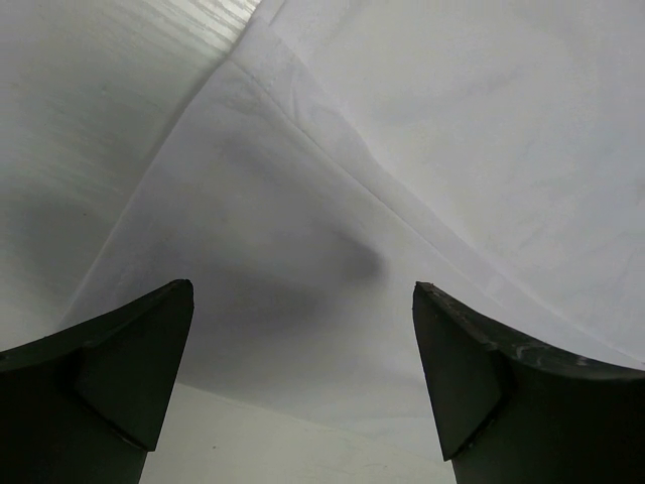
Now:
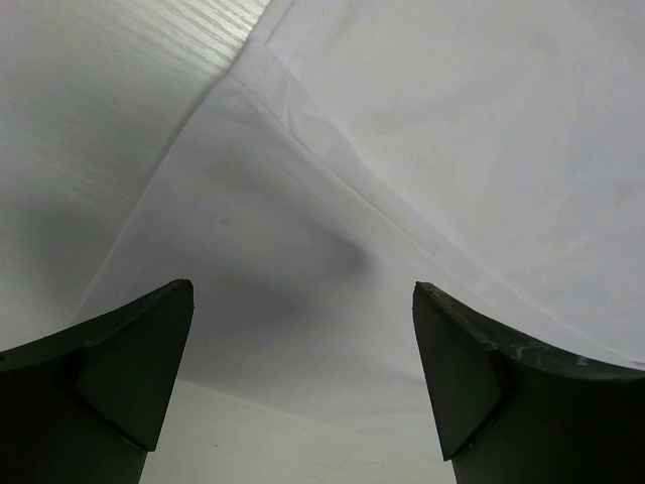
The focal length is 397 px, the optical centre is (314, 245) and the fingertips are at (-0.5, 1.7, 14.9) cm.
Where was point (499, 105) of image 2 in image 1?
[516, 97]
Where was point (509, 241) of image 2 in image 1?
[523, 241]
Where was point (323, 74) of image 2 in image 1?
[332, 60]
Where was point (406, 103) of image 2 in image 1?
[419, 93]
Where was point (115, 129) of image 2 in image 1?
[105, 117]
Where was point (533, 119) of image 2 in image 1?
[552, 113]
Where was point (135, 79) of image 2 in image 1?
[127, 62]
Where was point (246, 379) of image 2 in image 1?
[247, 382]
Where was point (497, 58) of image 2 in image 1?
[516, 46]
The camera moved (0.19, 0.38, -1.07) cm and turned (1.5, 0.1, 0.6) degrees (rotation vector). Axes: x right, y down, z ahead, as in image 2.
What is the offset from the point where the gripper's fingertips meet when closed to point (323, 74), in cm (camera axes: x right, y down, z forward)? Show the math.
Same point in image 1: (332, 60)
Lens distortion: small
Corrected for the turn = (332, 60) rotated by (-1.5, -0.1, -0.6) degrees = (329, 72)
Disparity in x = 329 − 323 = 6 px, too small to triangulate
Estimated depth ≈ 15.9 cm
Right of the camera = (x − centre x) × depth / focal length = (323 − 314) × 15.9 / 397 = 0.4 cm
Down from the camera = (y − centre y) × depth / focal length = (74 − 245) × 15.9 / 397 = -6.8 cm
Offset = (right, down, depth) − fingertips = (0.4, -6.8, 15.9) − (-0.5, 1.7, 14.9) = (0.9, -8.5, 1.0) cm
Between the fingers? no
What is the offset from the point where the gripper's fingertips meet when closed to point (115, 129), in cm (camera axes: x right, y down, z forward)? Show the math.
Same point in image 1: (105, 117)
Lens distortion: small
Corrected for the turn = (105, 117) rotated by (-1.5, -0.1, -0.6) degrees = (105, 130)
Disparity in x = 105 − 115 = -10 px
Pixels from centre = 105 − 314 = -209 px
Depth = (focal length × move right − pixels from centre × move ahead) / disparity = (397 × 0.19 − (-209) × (-1.07)) / (-10) = (75.43 − 223.63) / (-10) = -148.2 / (-10) = 14.8 cm
Right of the camera = (x − centre x) × depth / focal length = (115 − 314) × 14.8 / 397 = -7.4 cm
Down from the camera = (y − centre y) × depth / focal length = (129 − 245) × 14.8 / 397 = -4.3 cm
Offset = (right, down, depth) − fingertips = (-7.4, -4.3, 14.8) − (-0.5, 1.7, 14.9) = (-6.9, -6.0, -0.1) cm
Between the fingers? no
